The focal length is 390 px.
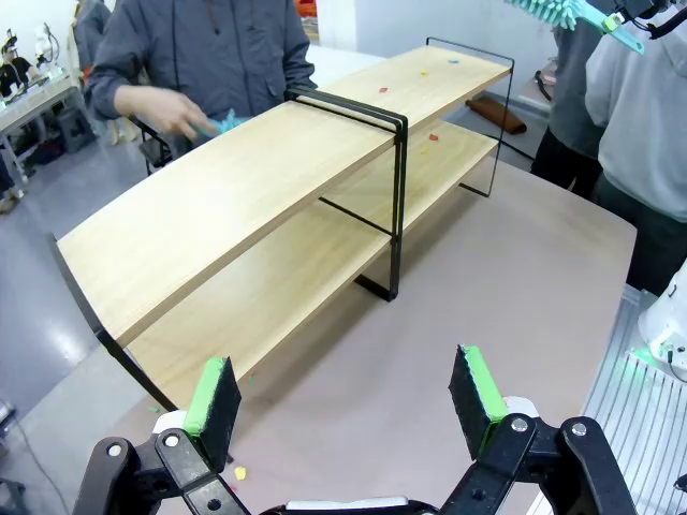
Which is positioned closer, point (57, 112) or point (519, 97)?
point (519, 97)

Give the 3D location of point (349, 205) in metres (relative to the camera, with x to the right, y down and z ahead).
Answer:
(0.011, -0.099, 0.661)

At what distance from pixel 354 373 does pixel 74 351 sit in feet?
5.608

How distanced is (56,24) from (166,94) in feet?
11.398

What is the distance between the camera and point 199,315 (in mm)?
514

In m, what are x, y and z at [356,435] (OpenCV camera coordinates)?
(0.020, 0.258, 0.545)

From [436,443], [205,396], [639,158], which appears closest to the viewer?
[205,396]

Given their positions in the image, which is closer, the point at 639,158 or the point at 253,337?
the point at 253,337

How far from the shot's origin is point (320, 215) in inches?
25.44

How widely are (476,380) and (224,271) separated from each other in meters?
0.503

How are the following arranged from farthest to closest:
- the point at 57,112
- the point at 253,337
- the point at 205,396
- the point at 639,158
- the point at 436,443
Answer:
the point at 57,112, the point at 639,158, the point at 436,443, the point at 253,337, the point at 205,396

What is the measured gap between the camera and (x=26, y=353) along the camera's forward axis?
1579 mm

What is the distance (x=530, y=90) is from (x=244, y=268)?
1739mm

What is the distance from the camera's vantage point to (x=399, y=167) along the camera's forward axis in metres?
0.496

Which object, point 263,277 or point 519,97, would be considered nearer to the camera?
point 263,277

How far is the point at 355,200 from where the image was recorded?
0.670 meters

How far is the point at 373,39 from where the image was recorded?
1803 mm

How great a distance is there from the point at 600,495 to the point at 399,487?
19.65 inches

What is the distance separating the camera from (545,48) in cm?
257.4

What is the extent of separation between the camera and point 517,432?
0.088m

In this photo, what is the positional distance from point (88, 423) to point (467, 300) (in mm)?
1577

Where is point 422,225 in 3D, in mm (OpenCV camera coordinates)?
(175, -83, 847)

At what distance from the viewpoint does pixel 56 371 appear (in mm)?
1514
